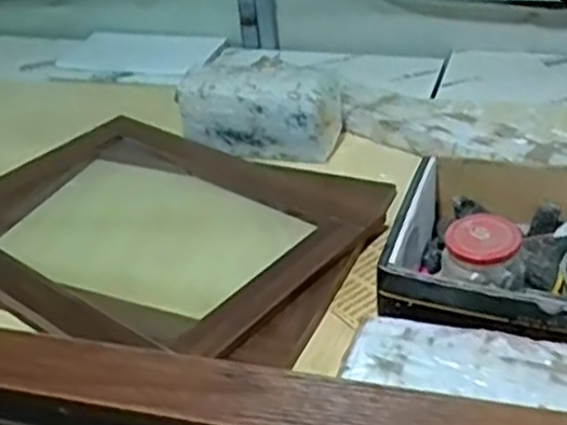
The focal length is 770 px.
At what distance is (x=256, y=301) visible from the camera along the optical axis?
2.504 feet

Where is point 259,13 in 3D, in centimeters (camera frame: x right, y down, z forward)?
(-4.3, -36.2, 139.7)

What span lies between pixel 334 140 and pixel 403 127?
98mm

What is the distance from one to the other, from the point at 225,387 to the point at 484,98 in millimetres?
866

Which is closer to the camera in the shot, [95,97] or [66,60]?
[95,97]

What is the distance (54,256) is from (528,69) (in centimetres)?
80.6

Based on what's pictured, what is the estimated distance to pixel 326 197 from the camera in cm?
99.6

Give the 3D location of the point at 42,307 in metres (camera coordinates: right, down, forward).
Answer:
(-0.252, 0.100, 0.806)

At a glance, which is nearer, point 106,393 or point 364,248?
point 106,393

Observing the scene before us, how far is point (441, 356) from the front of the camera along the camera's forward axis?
2.092 feet

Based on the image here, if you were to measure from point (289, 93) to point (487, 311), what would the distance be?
17.78 inches

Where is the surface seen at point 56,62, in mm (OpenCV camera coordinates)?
(-418, -277, 1415)

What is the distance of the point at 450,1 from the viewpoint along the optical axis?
1309 millimetres

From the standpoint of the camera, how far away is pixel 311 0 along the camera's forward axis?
137.5cm

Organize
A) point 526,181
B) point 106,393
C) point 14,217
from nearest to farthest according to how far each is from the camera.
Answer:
point 106,393, point 526,181, point 14,217

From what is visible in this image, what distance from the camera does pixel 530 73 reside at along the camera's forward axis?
125.0cm

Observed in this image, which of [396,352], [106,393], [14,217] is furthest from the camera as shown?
[14,217]

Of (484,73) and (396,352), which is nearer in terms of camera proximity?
(396,352)

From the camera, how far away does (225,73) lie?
3.538 feet

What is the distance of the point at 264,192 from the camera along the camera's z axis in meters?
1.03

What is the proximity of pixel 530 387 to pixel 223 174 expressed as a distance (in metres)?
0.57

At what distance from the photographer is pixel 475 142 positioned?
97.6 cm

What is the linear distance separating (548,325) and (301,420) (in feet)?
1.07
